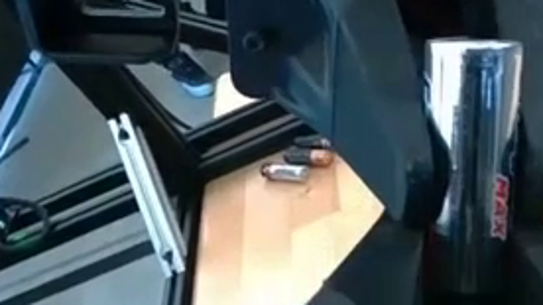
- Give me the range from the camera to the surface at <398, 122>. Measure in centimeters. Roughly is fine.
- Approx. 9 centimeters
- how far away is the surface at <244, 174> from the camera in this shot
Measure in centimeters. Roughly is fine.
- Approx. 66 centimeters
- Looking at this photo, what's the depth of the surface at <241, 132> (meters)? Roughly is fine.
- Approx. 0.68 meters
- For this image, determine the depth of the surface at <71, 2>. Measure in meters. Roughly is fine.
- Approx. 0.17 meters
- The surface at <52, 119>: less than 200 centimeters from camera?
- No
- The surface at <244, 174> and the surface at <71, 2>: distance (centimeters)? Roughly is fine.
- Approx. 49 centimeters
